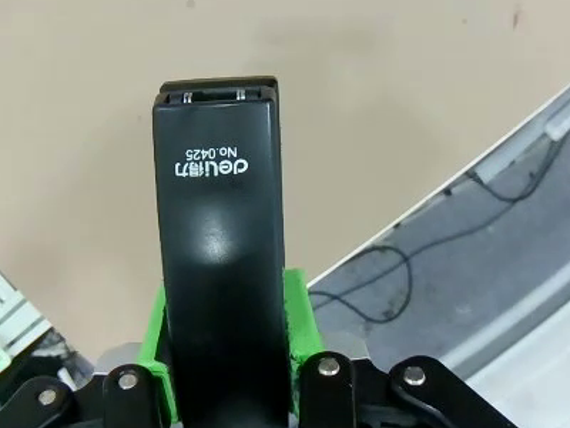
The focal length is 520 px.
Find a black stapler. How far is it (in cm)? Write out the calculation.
Pixel: (217, 274)
Endpoints: (166, 291), (282, 285)
Size in the image = √((282 − 166)² + (291 − 285)²) = 116 px
Real size ≈ 2.6 cm
Depth = focal length × real size ÷ size in the image = 520 × 2.6 ÷ 116 = 11.7 cm
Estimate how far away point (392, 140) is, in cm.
37.9
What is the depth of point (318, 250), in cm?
39.8
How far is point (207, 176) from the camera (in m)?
0.11
